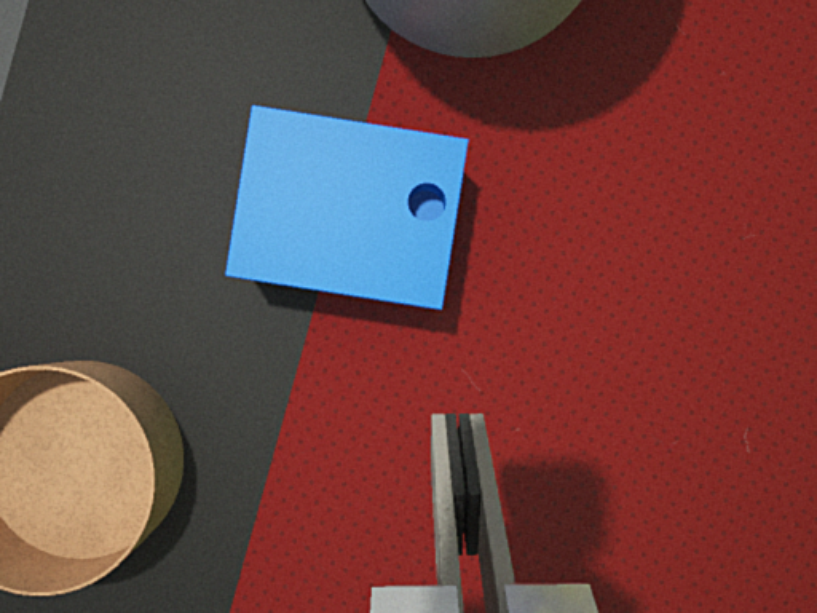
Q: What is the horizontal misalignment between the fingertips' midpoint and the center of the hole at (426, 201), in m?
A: 0.083 m.
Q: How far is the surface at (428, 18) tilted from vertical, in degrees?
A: 6°.
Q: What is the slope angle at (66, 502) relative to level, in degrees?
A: 0°.
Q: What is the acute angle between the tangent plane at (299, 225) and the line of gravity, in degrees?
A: 90°.
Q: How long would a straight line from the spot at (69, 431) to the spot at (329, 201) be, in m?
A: 0.201 m.
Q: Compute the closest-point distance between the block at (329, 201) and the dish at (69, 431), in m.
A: 0.083 m.
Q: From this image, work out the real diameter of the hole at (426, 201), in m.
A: 0.019 m.
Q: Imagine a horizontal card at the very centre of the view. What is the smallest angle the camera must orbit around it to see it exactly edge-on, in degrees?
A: 90°.
